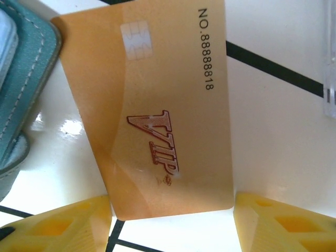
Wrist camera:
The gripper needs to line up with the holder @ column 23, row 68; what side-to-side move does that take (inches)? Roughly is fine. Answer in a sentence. In the left-right direction, the holder @ column 23, row 68 is displaced from the claw by 2 in left.
